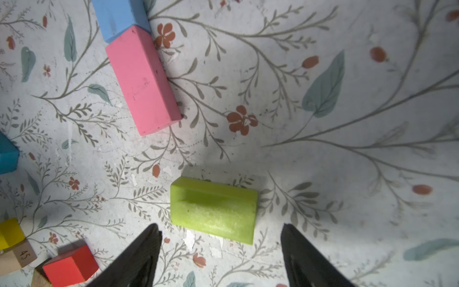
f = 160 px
In the left-right direction, the blue block @ (118, 14) is displaced from the claw by 2.6 in left.
The planar move that aligns the end effector with the red block @ (70, 268) is 6.2 in left and 3.8 in down.
To grasp the pink block @ (131, 52), the jaws have to slide left.
From the end effector fingertips to the lime green block @ (214, 208) it is 0.6 in.
In the wrist camera image, the vertical offset of the blue block @ (118, 14) from the gripper's pointing line is 4.3 in up.
